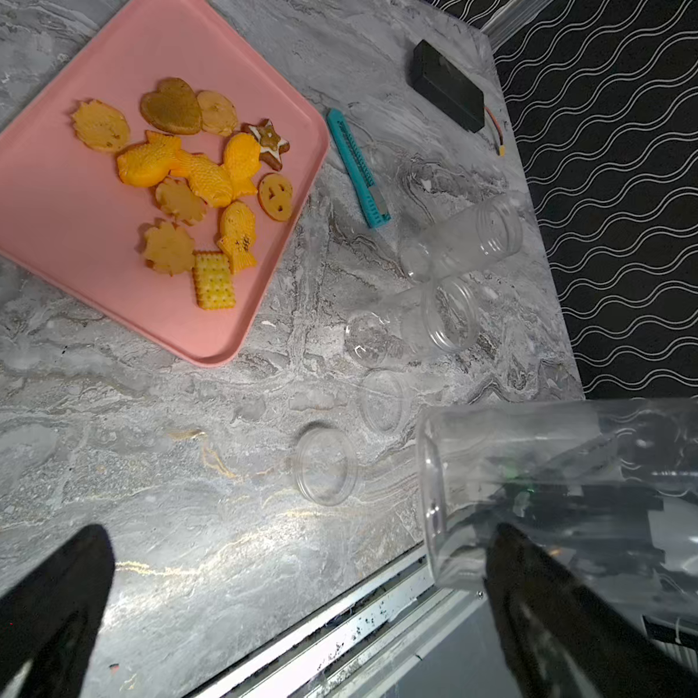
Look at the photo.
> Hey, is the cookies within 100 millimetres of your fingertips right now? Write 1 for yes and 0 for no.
0
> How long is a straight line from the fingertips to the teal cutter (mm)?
about 441 millimetres
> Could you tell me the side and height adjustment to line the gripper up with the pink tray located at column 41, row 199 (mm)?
191 millimetres left, 39 millimetres up
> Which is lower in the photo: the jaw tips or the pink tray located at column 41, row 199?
the jaw tips
